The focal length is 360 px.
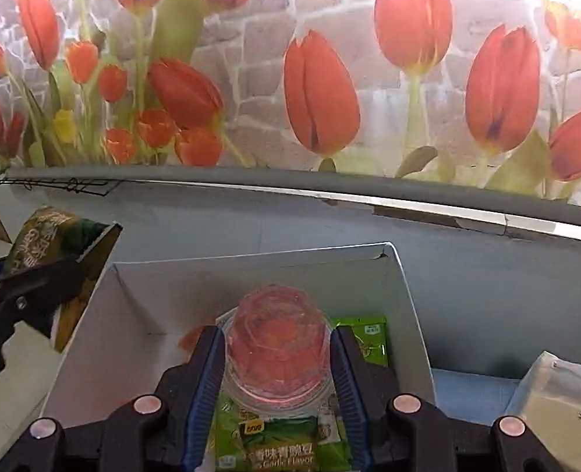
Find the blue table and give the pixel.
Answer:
[473, 390]

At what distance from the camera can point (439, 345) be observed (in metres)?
0.428

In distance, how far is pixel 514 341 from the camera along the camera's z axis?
37.9 centimetres

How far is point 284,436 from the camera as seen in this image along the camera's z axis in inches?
10.13

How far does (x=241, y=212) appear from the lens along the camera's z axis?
43.3cm

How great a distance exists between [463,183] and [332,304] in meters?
0.177

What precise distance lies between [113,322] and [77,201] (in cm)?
34.0

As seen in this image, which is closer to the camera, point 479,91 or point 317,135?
point 479,91

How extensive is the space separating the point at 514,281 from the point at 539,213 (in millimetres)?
118

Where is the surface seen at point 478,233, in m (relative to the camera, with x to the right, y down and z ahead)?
(0.192, -0.004, 0.329)

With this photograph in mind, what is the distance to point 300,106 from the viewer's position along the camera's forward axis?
0.281 m

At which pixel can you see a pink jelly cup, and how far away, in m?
(277, 350), 0.115 m

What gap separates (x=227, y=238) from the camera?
0.468m

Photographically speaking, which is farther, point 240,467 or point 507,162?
point 240,467

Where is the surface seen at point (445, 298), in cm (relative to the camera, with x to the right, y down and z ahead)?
(18.0, 7.2, 38.4)

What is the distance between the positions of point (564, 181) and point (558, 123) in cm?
5.1

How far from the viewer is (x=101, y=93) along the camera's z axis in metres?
0.336

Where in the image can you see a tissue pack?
(577,414)

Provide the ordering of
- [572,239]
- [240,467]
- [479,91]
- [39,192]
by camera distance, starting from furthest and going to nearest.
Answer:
[39,192] > [572,239] > [240,467] > [479,91]

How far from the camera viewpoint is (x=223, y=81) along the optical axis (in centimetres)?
28.9
